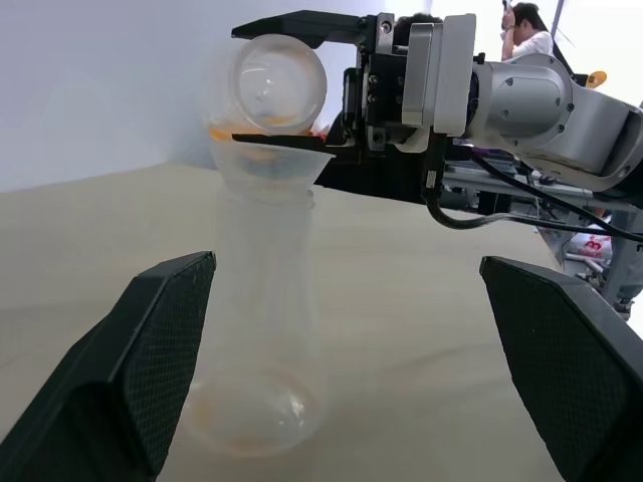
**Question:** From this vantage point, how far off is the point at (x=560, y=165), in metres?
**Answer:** Around 0.266 metres.

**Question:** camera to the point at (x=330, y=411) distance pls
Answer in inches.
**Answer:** It's 8.9 inches away.

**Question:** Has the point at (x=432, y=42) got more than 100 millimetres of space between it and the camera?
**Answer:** Yep

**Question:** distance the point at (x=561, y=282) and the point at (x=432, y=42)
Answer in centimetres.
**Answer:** Roughly 14.7 centimetres.

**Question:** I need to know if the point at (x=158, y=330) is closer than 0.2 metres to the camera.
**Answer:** Yep

